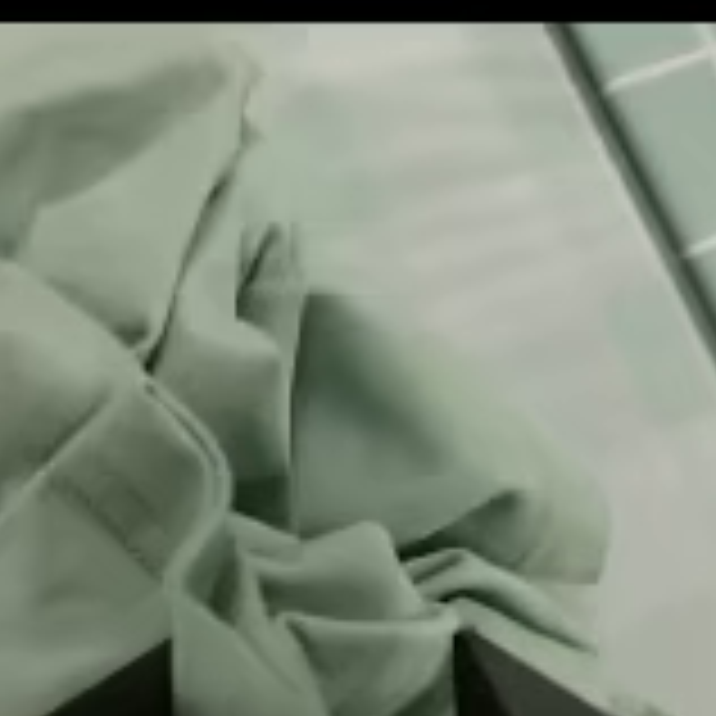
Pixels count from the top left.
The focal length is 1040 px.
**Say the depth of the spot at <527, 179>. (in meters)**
Roughly 0.292 meters from the viewpoint.

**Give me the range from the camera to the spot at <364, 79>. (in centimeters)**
Roughly 29.1 centimeters from the viewpoint.

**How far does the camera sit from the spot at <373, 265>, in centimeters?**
The spot at <373, 265> sits about 27.9 centimeters away.

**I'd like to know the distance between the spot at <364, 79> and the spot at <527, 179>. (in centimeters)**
Estimated: 5.2 centimeters.

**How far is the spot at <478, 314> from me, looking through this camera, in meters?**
Maybe 0.282 meters.

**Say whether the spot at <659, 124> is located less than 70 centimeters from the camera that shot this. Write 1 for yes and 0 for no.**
1

